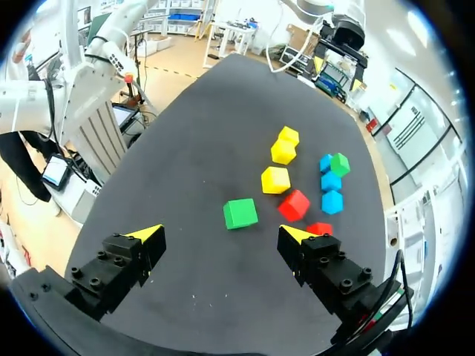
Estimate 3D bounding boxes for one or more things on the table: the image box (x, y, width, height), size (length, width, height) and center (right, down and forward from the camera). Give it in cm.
- red cube: [278, 190, 32, 32]; [3.5, 3.1, 3.0]; [8.1, 4.2, 21.6] cm
- yellow cube: [261, 167, 30, 27]; [3.2, 3.1, 3.0]; [5.4, 0.6, 22.7] cm

